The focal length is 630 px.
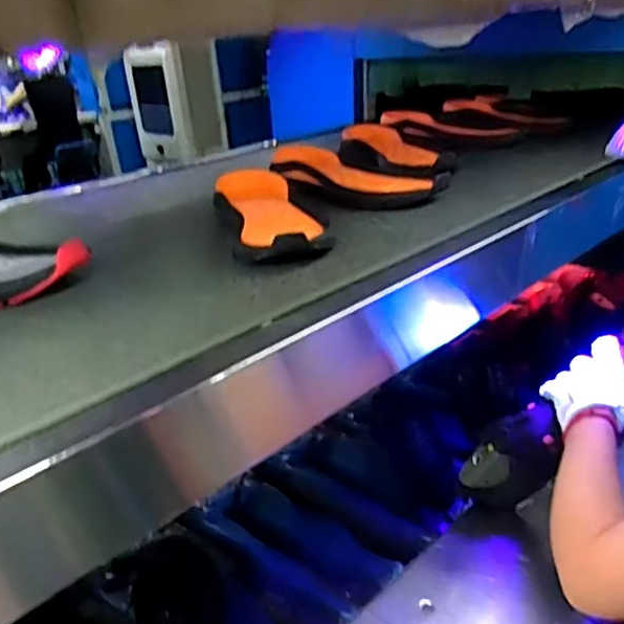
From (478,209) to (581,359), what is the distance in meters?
0.238

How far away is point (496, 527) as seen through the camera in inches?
36.31

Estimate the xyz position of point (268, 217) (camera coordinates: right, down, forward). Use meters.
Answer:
(-0.052, -0.109, 0.811)

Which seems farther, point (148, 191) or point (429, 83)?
point (429, 83)

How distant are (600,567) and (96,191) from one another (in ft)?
2.980

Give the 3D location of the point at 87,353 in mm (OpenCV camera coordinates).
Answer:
(-191, 38, 544)

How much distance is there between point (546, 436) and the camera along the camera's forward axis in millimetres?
787

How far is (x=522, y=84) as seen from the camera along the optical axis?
1.341 metres

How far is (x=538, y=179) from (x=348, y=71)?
2.344ft

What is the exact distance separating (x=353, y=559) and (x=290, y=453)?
10.00 inches

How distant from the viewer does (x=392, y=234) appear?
0.803 meters

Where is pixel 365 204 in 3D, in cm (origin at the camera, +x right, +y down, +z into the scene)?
(7.4, -13.7, 89.4)

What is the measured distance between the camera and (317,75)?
158.6 centimetres

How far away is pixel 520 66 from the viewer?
1.311m

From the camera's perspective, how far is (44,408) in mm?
458

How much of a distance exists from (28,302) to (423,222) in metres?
0.478

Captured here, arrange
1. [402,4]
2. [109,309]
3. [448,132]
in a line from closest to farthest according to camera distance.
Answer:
[402,4], [109,309], [448,132]

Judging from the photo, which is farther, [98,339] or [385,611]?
[385,611]

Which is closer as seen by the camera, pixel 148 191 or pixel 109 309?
pixel 109 309

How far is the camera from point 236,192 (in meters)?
0.864

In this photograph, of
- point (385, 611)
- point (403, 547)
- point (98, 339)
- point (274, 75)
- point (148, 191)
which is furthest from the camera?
point (274, 75)

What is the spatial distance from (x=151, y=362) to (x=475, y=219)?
1.635 feet

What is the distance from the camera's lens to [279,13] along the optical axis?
12.65 inches
